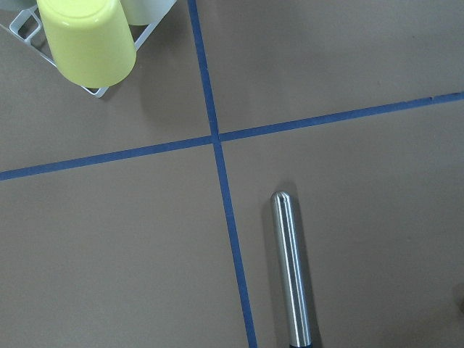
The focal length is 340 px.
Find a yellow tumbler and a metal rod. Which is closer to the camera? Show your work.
Yellow tumbler: pixel (88, 32), depth ≈ 25.4 cm
Metal rod: pixel (283, 210), depth ≈ 38.4 cm
Comparison: 25.4 < 38.4
Answer: yellow tumbler
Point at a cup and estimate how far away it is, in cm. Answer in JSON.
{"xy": [142, 12], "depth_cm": 30.8}
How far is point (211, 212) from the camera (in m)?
0.398
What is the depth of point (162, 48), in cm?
40.2
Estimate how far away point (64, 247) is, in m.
0.394
